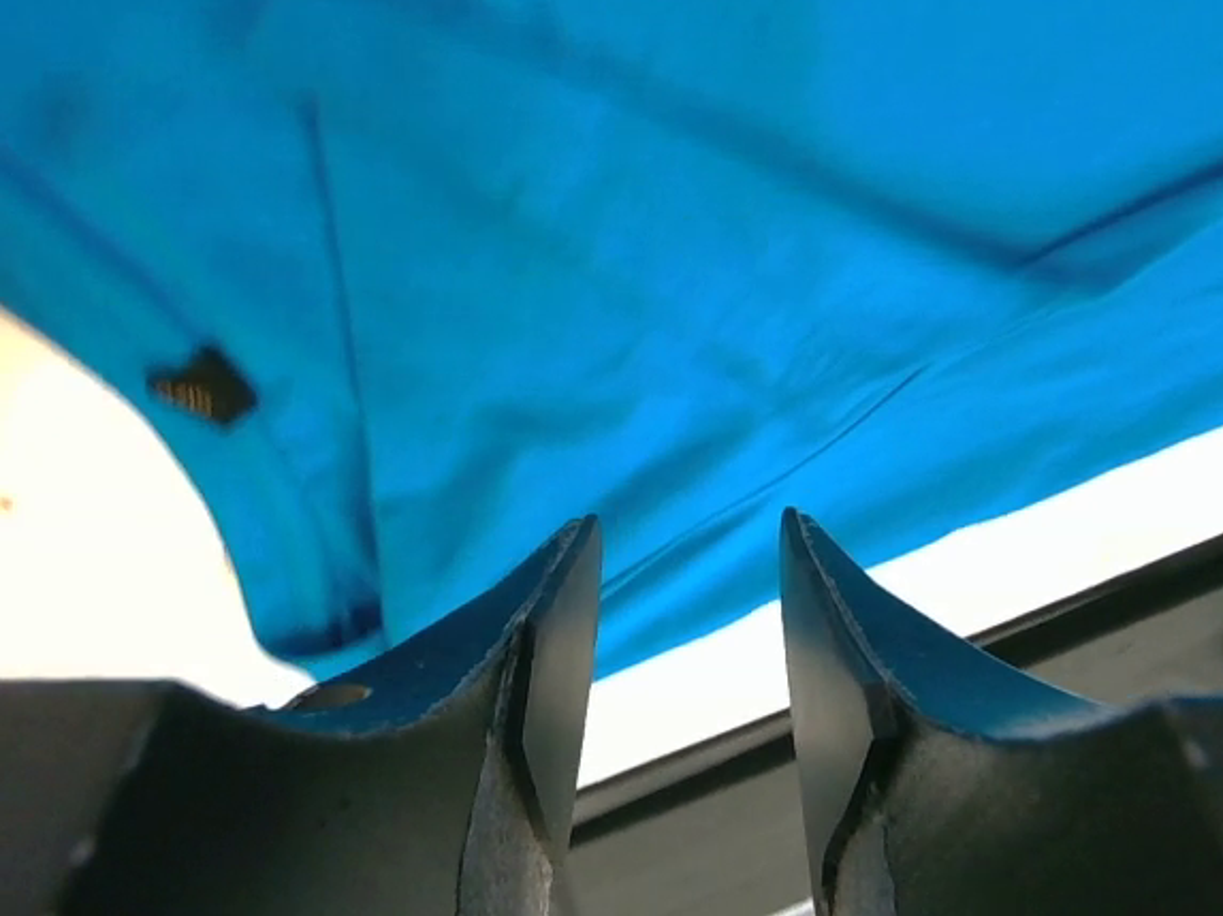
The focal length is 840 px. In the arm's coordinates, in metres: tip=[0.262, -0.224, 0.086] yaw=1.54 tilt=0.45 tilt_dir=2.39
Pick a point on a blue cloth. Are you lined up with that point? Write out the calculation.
Blue cloth: at (671, 223)
Going straight down, the gripper lands at: (597, 355)
Error right in the picture ~ 0.019 m
Error up in the picture ~ 0.033 m
Picture right, in the arm's axes = (cos(yaw), sin(yaw)) = (cos(1.54), sin(1.54)) = (0.031, 1.000)
Picture up, in the arm's axes = (-sin(yaw), cos(yaw)) = (-1.000, 0.031)
Move = error right * picture right + error up * picture up = 0.019 * (0.031, 1.000) + 0.033 * (-1.000, 0.031) = (-0.032, 0.020) m
New position = tip + move = (0.262, -0.224) + (-0.032, 0.020) = (0.230, -0.204) m
Distance to move = sqrt((-0.032)**2 + 0.020**2) = 0.038 m
Lined up (within 0.02 m)? 0.038 >= 0.02, so no
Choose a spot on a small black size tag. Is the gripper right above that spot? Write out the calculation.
Small black size tag: at (205, 387)
Going straight down, the gripper lands at: (597, 355)
Error right in the picture ~ -0.088 m
Error up in the picture ~ 0.005 m (as if seen from straight overhead; perspective puts the point's pixel below the landing spot)
Picture right, in the arm's axes = (cos(yaw), sin(yaw)) = (cos(1.54), sin(1.54)) = (0.031, 1.000)
Picture up, in the arm's axes = (-sin(yaw), cos(yaw)) = (-1.000, 0.031)
Move = error right * picture right + error up * picture up = -0.088 * (0.031, 1.000) + 0.005 * (-1.000, 0.031) = (-0.008, -0.088) m
New position = tip + move = (0.262, -0.224) + (-0.008, -0.088) = (0.254, -0.312) m
Distance to move = sqrt((-0.008)**2 + (-0.088)**2) = 0.088 m
Lined up (within 0.02 m)? 0.088 >= 0.02, so no
